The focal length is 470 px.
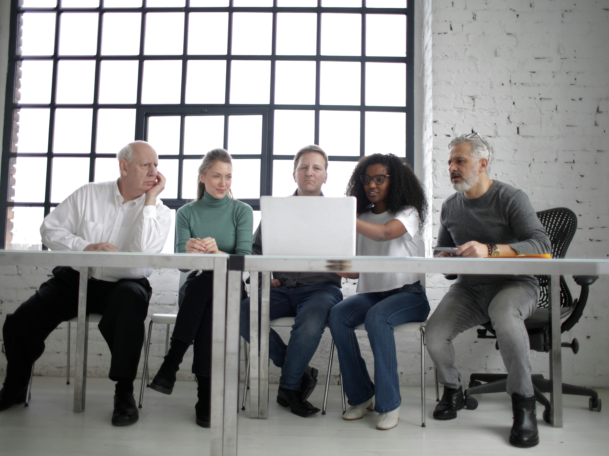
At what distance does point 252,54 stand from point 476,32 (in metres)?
1.47

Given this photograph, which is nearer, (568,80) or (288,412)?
(288,412)

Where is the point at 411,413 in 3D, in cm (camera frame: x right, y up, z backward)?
(49, -85, -217)

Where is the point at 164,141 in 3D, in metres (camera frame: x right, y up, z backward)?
(-0.97, 0.60, -3.23)

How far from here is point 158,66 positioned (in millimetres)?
3281

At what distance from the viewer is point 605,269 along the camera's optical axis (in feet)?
4.34

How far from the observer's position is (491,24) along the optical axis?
9.57ft

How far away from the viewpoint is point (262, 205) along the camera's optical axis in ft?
5.00

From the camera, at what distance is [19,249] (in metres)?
2.18

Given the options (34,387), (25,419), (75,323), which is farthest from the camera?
(75,323)

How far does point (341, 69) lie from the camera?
3261 millimetres

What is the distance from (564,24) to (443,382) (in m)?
2.31

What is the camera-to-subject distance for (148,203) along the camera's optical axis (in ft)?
7.33

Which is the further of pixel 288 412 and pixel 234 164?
pixel 234 164

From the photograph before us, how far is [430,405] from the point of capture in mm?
2349

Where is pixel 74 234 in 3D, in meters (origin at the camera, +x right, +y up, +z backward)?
(-1.12, -0.03, -2.26)

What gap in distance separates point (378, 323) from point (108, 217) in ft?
4.54

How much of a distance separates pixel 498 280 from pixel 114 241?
179 centimetres

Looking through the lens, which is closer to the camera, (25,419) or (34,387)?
(25,419)

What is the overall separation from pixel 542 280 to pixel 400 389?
103 centimetres

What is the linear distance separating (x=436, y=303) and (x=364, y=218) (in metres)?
0.91

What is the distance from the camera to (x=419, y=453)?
1.64 metres

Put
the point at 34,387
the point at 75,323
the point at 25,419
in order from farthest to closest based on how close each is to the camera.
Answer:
the point at 75,323 > the point at 34,387 > the point at 25,419
